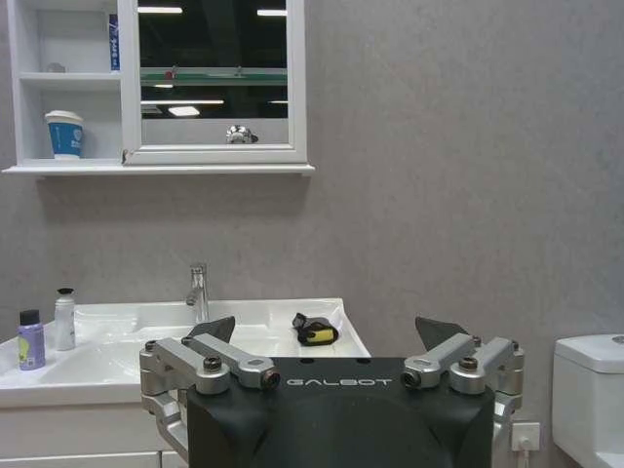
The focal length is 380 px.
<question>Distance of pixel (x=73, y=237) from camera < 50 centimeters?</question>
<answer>No.</answer>
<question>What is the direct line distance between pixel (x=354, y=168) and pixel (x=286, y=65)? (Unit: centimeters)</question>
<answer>Estimated: 34.6 centimeters.</answer>
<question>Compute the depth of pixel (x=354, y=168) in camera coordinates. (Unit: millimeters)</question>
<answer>Looks like 1144 millimeters.</answer>
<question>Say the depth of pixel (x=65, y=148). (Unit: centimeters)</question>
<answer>Depth: 101.3 centimeters.</answer>
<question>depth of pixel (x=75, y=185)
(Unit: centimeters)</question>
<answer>Approximately 109.1 centimeters.</answer>
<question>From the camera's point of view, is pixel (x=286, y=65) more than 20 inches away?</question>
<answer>Yes.</answer>
